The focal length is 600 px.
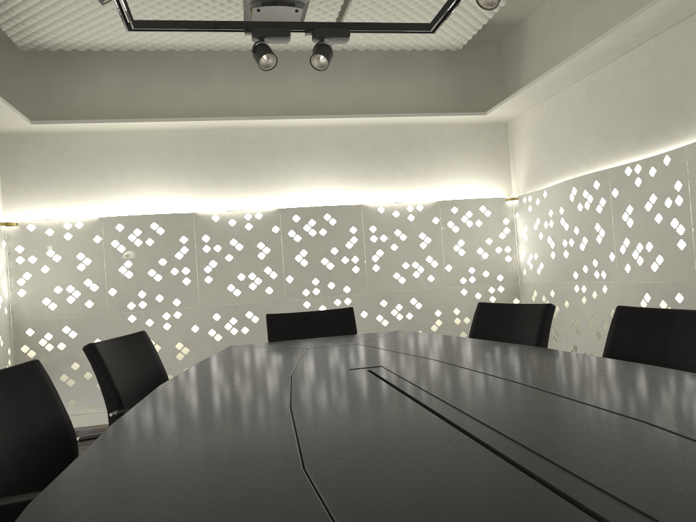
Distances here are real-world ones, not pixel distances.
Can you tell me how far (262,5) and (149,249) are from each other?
186 cm

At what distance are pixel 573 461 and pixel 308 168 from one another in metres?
3.86

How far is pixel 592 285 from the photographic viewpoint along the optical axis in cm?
372

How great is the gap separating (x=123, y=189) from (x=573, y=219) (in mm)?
3037

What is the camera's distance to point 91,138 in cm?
418

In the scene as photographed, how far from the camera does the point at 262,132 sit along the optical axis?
14.5 ft

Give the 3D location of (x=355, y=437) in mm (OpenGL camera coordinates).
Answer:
(12, -278, -951)

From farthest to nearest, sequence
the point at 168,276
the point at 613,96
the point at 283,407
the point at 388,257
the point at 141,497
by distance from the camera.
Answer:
1. the point at 388,257
2. the point at 168,276
3. the point at 613,96
4. the point at 283,407
5. the point at 141,497

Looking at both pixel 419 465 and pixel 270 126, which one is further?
pixel 270 126

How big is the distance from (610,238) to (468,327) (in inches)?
53.4

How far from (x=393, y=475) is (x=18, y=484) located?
3.05ft

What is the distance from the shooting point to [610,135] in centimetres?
352

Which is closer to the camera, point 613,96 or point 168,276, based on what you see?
point 613,96

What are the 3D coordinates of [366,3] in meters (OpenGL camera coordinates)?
(0.11, 1.51, -3.53)

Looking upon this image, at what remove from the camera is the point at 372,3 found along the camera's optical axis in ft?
11.7

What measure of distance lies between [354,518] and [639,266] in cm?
302

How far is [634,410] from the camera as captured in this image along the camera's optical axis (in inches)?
39.0

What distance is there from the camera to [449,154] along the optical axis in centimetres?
468

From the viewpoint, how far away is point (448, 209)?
177 inches

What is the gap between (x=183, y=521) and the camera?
66cm

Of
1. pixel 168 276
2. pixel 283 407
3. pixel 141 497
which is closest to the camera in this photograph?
pixel 141 497

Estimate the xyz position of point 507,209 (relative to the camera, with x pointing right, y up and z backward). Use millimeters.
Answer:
(1216, 392, -4599)
